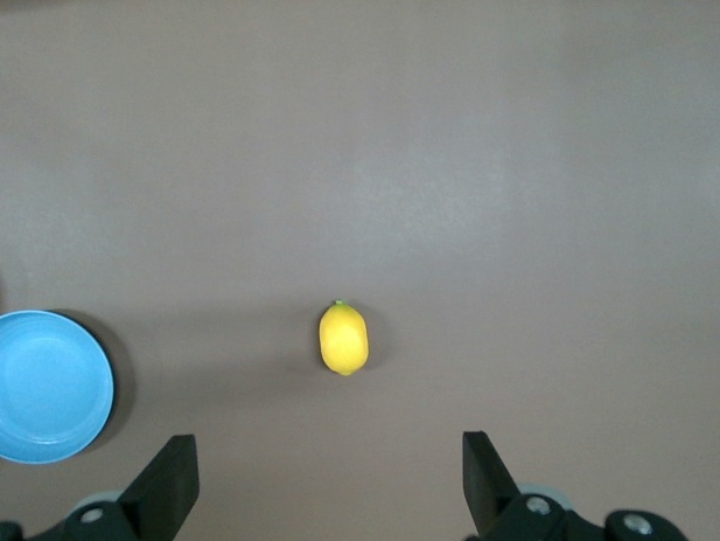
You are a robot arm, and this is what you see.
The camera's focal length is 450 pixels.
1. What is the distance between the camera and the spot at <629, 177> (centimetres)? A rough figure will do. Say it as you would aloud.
Fifty-nine centimetres.
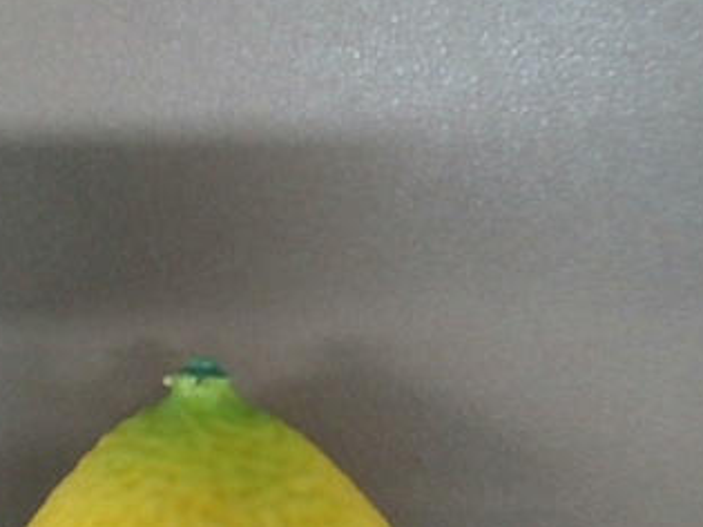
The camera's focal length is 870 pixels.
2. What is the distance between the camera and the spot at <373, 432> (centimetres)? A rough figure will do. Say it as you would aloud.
Fourteen centimetres.
